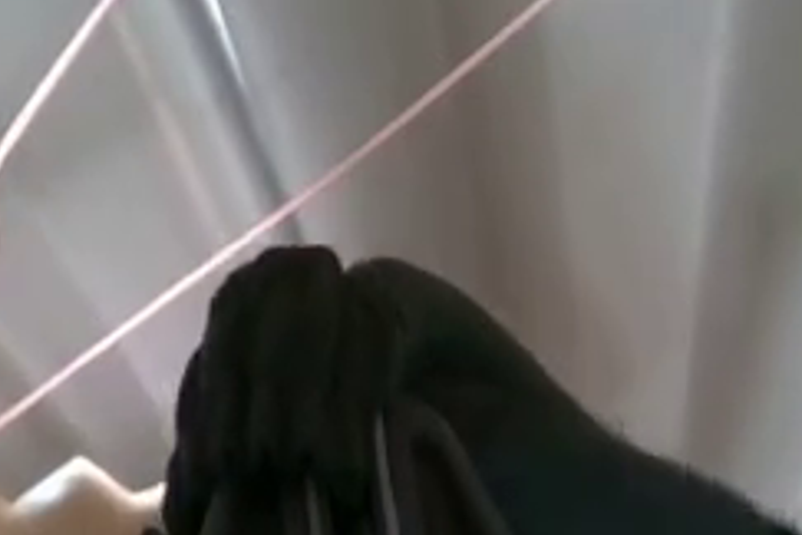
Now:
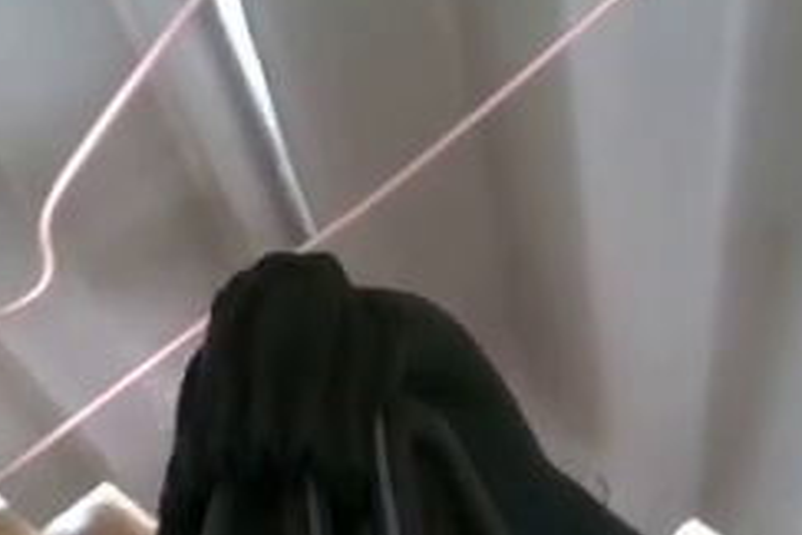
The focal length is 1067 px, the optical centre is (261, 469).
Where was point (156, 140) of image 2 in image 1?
[124, 94]
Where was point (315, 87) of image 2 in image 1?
[288, 44]
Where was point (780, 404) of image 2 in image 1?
[764, 376]
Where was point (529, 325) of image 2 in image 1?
[510, 293]
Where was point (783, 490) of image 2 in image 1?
[770, 460]
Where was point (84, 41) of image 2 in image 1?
out of view
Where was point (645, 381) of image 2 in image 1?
[627, 351]
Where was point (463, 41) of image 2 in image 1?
out of view
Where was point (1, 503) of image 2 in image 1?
out of view
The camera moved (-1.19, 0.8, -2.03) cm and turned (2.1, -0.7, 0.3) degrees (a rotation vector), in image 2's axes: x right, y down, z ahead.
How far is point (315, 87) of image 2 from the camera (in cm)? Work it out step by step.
Match in image 1: (288, 44)
Lens distortion: small
With the camera's turn undone = (288, 44) rotated by (-2.1, 0.7, -0.3) degrees = (298, 88)
Disparity in x = 298 - 315 = -17 px
Pixels from centre = 298 - 261 = 37 px
Depth = (focal length * move right - pixels from centre * move ahead) / disparity = (1067 * (-1.19) - 37 * (-2.03)) / (-17) = (-1269.73 - (-75.11)) / (-17) = -1194.62 / (-17) = 70.3 cm
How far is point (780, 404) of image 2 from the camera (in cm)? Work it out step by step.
Match in image 1: (764, 376)
Lens distortion: small
With the camera's turn undone = (764, 376) rotated by (-2.1, 0.7, -0.3) degrees = (778, 412)
Disparity in y = 412 - 404 = 8 px, too small to triangulate
Depth by eye ~ 94.6 cm
